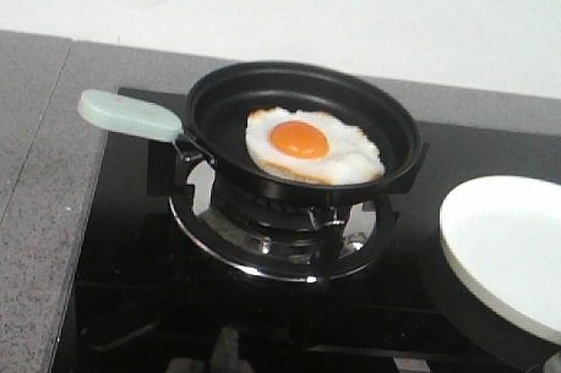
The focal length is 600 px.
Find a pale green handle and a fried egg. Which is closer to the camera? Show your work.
Pale green handle: at (114, 113), depth: about 34.3 cm
Fried egg: at (300, 146), depth: about 41.3 cm
Depths: 34.3 < 41.3
Closer to the camera: pale green handle
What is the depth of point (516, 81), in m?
0.71
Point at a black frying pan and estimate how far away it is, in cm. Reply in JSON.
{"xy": [234, 91], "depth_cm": 46.5}
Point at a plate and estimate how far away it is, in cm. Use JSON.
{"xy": [523, 239], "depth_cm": 48.5}
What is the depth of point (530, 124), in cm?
65.7
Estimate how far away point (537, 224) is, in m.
0.50
